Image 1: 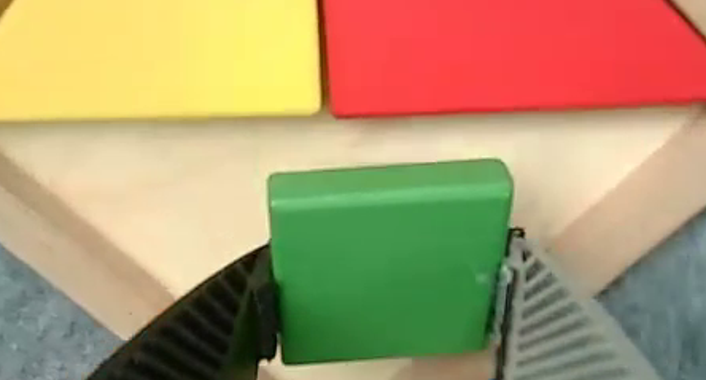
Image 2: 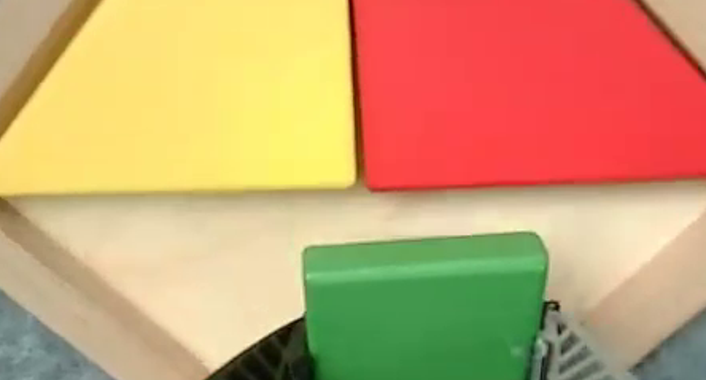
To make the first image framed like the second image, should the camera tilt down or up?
up
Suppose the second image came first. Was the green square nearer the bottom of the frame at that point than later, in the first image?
yes
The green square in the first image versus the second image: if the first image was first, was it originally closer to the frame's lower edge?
no
